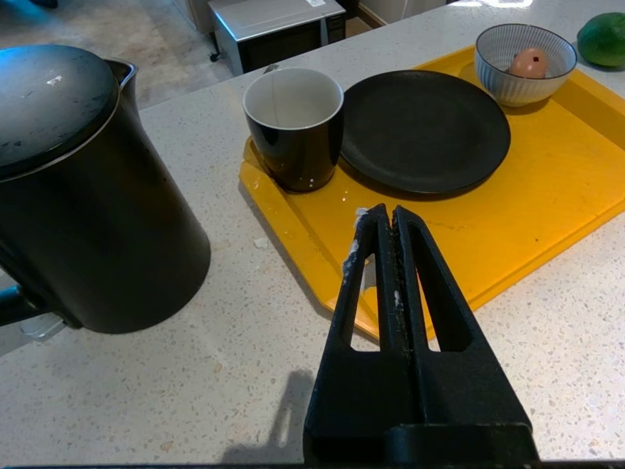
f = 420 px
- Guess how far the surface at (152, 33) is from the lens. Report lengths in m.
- About 2.268 meters
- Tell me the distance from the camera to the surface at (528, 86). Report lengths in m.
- About 0.454 meters
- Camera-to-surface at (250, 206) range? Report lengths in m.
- About 0.443 meters
